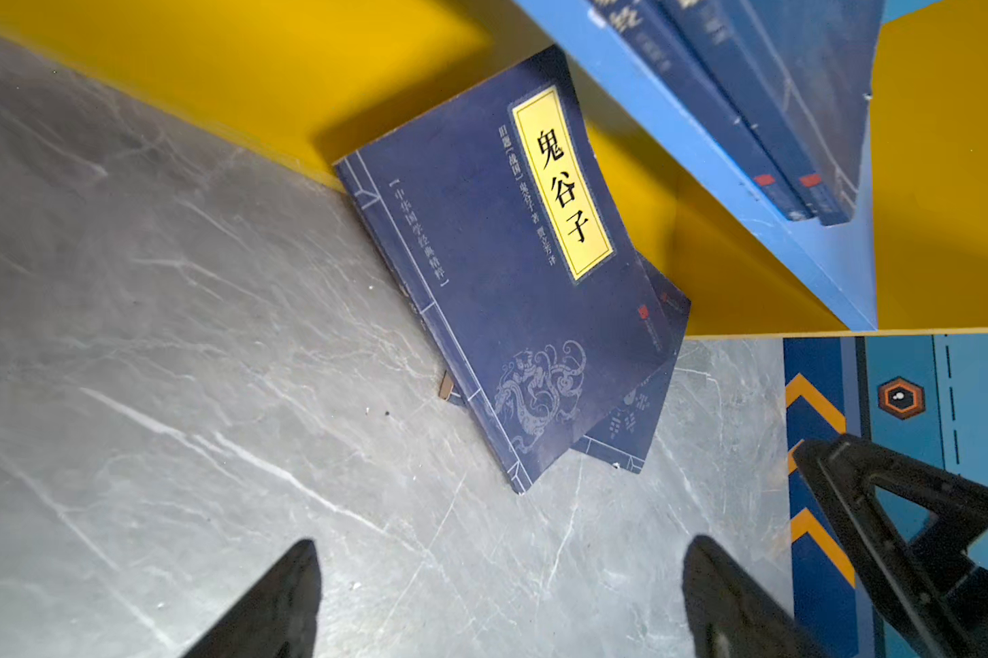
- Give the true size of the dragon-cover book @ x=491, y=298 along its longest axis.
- It measures roughly 18.4 centimetres.
